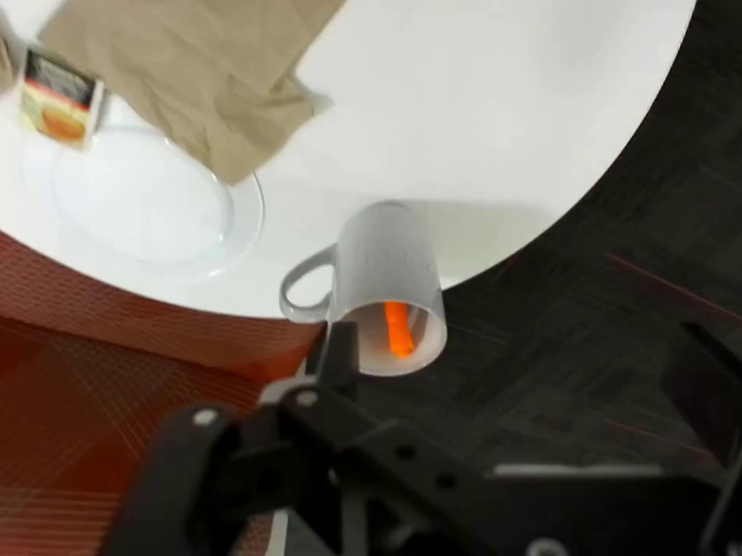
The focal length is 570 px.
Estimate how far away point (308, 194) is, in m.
0.471
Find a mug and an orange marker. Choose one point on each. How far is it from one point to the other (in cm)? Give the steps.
Mug: pixel (381, 258), depth ≈ 42.6 cm
Orange marker: pixel (399, 330), depth ≈ 45.4 cm
Gap across the image ≈ 5.9 cm
Depth gap = 45.4 - 42.6 = 2.8 cm
Total distance = √(gap across the image² + depth gap²) = √(5.9² + 2.8²) = 6.5 cm
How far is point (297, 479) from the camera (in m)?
0.116
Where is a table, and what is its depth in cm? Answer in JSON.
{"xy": [461, 100], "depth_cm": 42.1}
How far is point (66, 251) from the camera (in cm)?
50.1
